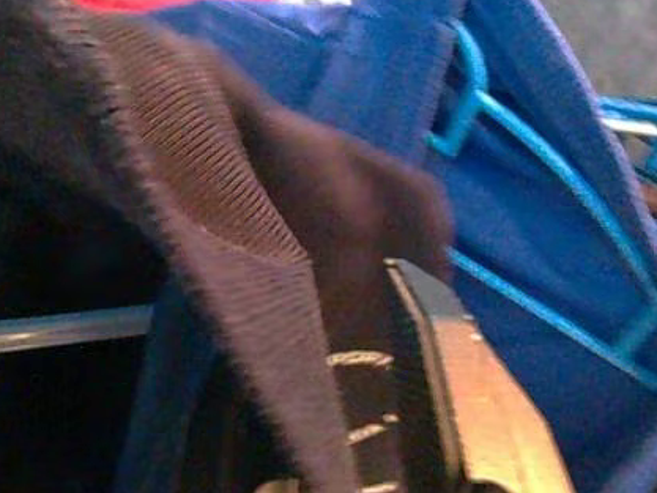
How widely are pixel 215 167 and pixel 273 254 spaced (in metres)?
0.015

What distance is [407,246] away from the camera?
0.128m

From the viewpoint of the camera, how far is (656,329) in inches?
9.82

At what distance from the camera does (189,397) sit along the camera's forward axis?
88 mm

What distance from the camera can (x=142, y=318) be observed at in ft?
0.370

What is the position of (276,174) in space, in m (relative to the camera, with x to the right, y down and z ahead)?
(-0.009, -0.013, 0.112)

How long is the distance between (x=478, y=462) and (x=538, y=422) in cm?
1.1

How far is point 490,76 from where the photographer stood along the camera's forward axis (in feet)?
0.772

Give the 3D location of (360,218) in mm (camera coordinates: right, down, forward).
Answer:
(6, -6, 123)

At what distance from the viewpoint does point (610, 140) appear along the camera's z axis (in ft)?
0.727

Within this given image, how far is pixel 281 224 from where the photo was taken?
0.101 metres

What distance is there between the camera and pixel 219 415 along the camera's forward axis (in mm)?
79

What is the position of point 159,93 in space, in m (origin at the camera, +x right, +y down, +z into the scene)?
(-0.023, -0.021, 0.084)

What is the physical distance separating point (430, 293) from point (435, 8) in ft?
0.532

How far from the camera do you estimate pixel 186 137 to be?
86 millimetres

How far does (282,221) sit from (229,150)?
0.053 feet

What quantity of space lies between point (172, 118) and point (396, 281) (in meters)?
0.040
